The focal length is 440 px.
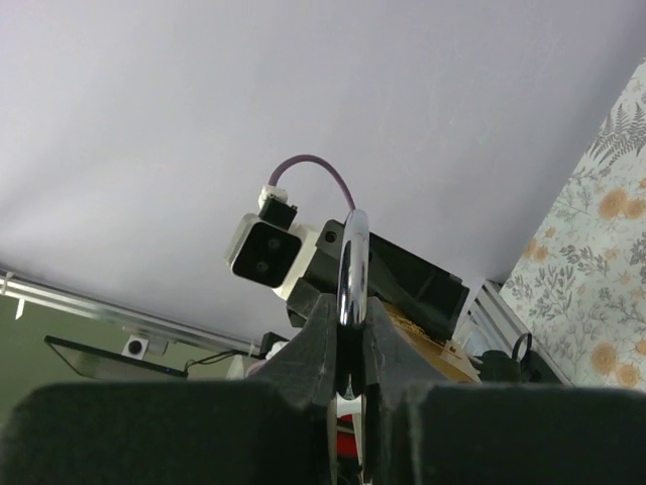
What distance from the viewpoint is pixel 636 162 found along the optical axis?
0.570 m

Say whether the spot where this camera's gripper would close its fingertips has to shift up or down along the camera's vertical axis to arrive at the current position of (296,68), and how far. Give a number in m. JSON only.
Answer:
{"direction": "up", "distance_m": 0.284}

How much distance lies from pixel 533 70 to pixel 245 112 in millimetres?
465

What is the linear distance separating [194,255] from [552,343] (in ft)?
1.960

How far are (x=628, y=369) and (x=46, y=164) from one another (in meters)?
0.863

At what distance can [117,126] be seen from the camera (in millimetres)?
692

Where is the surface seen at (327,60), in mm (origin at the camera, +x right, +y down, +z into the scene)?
(8, -276, 665)

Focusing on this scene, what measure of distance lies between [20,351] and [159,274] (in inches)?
57.57

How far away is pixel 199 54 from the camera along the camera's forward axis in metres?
0.656

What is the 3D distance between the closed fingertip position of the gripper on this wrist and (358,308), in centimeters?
2.9

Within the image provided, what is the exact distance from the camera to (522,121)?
710 millimetres

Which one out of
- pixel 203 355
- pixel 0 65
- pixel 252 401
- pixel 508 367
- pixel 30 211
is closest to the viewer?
pixel 252 401

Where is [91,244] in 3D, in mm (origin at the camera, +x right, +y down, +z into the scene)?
(-390, 3, 766)

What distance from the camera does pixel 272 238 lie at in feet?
1.002

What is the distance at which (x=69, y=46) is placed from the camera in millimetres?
646

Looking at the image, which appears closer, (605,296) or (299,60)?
(605,296)

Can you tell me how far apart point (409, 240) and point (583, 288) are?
29.9 cm

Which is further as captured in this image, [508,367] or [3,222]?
[3,222]

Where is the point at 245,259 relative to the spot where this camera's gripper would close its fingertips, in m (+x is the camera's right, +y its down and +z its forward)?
(-0.062, -0.009, 0.152)

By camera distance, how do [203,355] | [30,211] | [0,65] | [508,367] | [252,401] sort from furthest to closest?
[203,355] → [30,211] → [0,65] → [508,367] → [252,401]

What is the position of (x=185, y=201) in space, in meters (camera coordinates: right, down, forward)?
(-0.227, -0.068, 0.744)

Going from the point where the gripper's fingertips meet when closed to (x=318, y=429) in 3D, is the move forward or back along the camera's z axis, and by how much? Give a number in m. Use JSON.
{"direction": "back", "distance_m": 0.101}

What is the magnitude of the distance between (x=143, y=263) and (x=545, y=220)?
69.8 centimetres

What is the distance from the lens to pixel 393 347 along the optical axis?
0.307ft

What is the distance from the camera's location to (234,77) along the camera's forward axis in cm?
67.1

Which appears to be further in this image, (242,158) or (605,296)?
(242,158)

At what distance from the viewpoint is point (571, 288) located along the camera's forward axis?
608 mm
